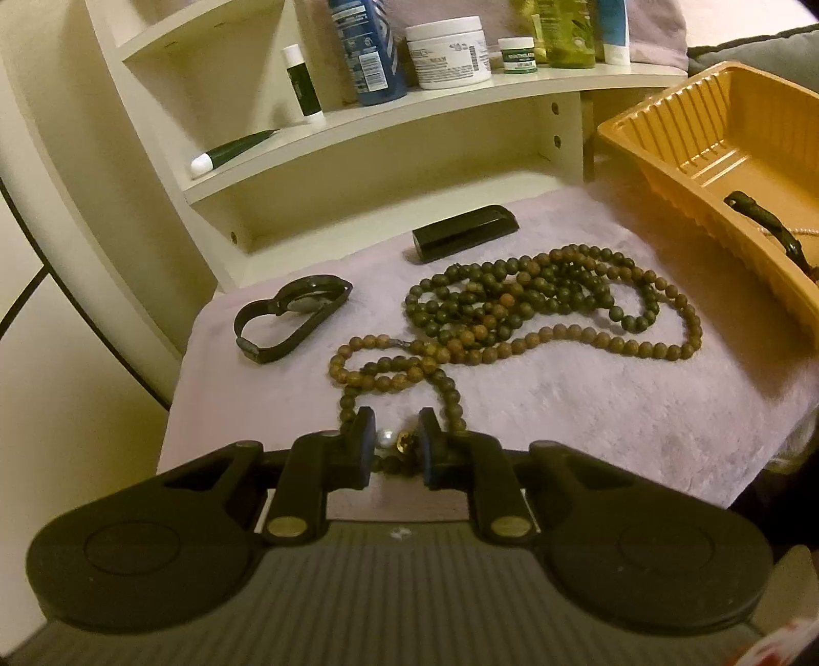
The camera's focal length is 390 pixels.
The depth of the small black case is 24.3 cm.
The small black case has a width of 2.4 cm.
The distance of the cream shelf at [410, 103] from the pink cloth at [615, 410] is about 22.8 cm.
